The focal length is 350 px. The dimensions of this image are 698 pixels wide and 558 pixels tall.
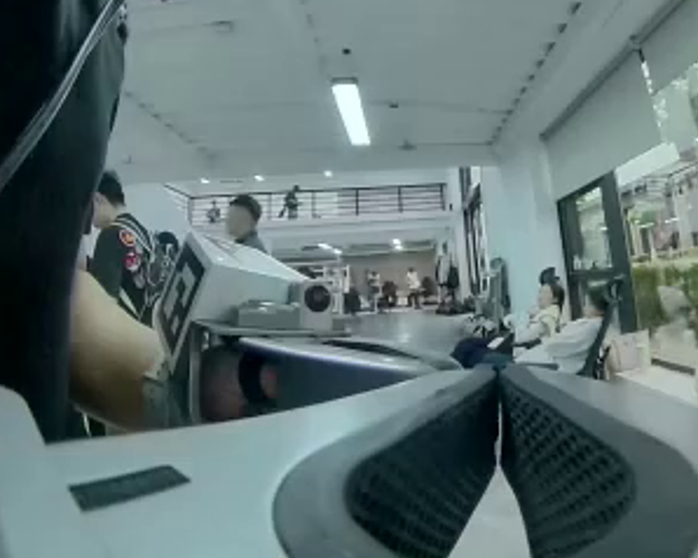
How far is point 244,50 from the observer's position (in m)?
2.471

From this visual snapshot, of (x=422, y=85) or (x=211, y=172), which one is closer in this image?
(x=422, y=85)

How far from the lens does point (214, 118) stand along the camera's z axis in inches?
144.22

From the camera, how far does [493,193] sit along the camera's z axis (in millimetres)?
3922

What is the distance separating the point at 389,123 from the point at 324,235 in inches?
65.29

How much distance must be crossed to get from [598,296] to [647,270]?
45.8 centimetres

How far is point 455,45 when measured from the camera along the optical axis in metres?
2.204

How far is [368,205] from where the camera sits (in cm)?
440.0

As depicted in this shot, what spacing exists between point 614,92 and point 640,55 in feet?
1.264

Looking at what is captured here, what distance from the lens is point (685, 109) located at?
3.845ft

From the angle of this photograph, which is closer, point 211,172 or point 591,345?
point 591,345

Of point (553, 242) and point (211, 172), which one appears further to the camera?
point (211, 172)

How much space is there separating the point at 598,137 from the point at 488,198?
1910mm

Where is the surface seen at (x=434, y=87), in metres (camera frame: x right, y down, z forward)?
(0.691, -1.739, 2.880)

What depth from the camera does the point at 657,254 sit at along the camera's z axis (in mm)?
1748

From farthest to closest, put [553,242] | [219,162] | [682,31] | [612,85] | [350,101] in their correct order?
1. [219,162]
2. [553,242]
3. [350,101]
4. [612,85]
5. [682,31]

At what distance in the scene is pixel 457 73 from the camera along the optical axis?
102.26 inches

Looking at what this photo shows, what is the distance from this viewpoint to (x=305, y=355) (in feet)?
0.579

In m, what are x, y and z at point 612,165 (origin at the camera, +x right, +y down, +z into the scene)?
(1.851, -0.770, 1.949)

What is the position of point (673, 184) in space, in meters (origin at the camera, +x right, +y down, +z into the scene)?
(1.898, -0.494, 1.450)

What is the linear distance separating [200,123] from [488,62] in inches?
121.03

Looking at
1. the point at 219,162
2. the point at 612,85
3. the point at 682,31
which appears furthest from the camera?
the point at 219,162

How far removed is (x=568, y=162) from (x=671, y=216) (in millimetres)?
1337
